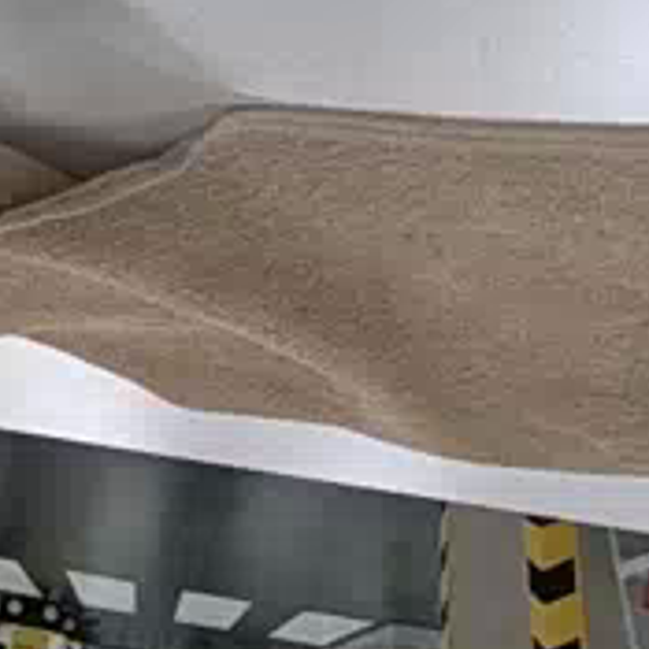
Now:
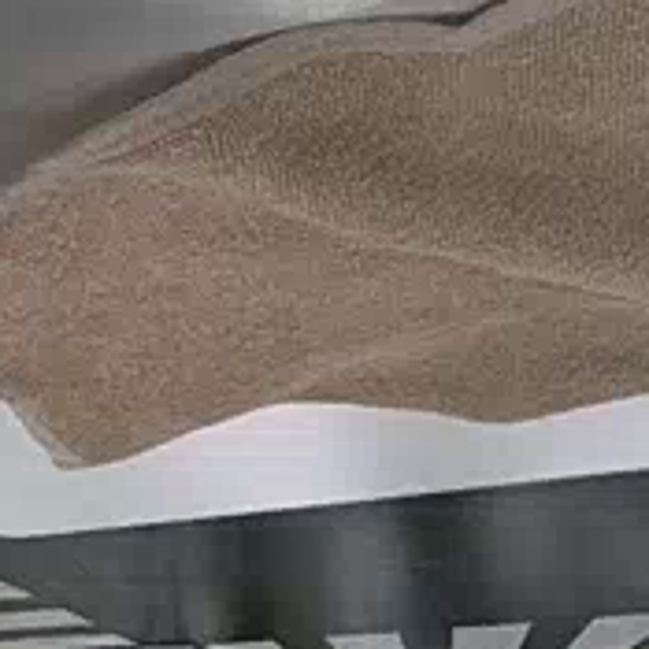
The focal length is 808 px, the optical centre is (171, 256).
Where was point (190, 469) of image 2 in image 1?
out of view
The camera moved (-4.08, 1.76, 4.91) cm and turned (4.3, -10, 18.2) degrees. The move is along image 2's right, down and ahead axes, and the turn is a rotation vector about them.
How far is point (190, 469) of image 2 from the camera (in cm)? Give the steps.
Same point in image 1: out of view, so can't triangulate
Depth ≈ 48.1 cm
